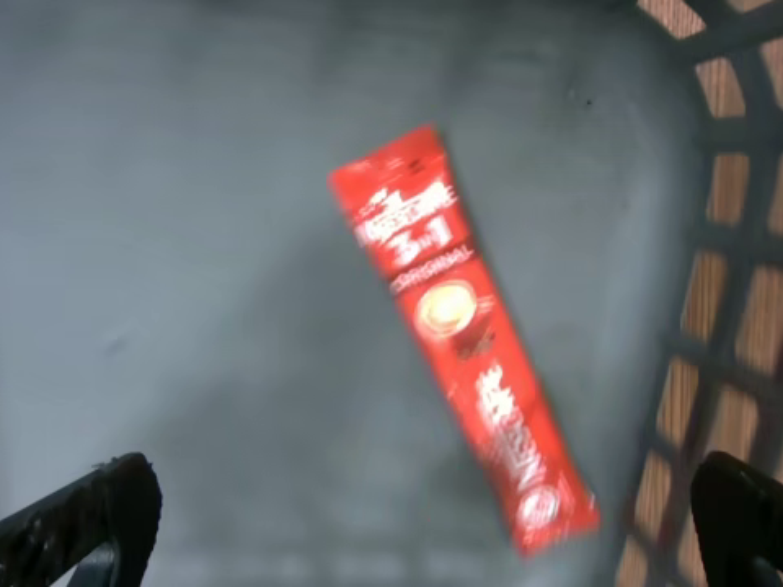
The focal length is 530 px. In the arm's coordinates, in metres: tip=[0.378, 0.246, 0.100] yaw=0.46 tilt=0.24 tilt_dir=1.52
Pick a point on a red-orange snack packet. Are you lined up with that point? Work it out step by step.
Red-orange snack packet: at (395, 189)
Where the gripper would land: (399, 336)
Gap right in the picture ≈ -0.002 m
Gap up in the picture ≈ 0.048 m
Picture right, in the arm's axes = (cos(yaw), sin(yaw)) = (cos(0.46), sin(0.46)) = (0.896, 0.444)
Picture up, in the arm's axes = (-sin(yaw), cos(yaw)) = (-0.444, 0.896)
Move = gap right × picture right + gap up × picture up = -0.002 × (0.896, 0.444) + 0.048 × (-0.444, 0.896) = (-0.023, 0.042) m
Goal = tip + move = (0.378, 0.246) + (-0.023, 0.042) = (0.355, 0.288) m
Distance to move = √((-0.023)² + 0.042²) = 0.048 m
Lined up (within 0.02 m)? 0.048 ≥ 0.02, so no
